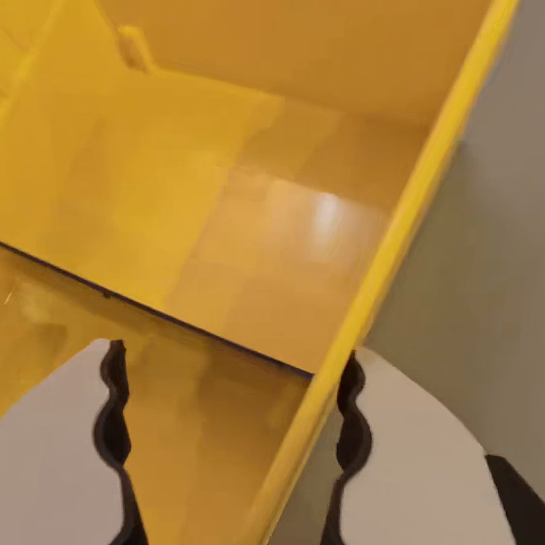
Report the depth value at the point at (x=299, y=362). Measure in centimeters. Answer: 21.3cm
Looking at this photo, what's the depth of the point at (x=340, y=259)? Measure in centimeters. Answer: 22.8cm
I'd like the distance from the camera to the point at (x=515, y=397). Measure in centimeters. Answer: 19.2cm
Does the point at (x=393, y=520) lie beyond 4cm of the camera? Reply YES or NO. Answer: YES
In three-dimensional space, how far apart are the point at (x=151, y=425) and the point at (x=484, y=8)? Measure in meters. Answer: 0.197m
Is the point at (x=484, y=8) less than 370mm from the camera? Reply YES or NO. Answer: YES
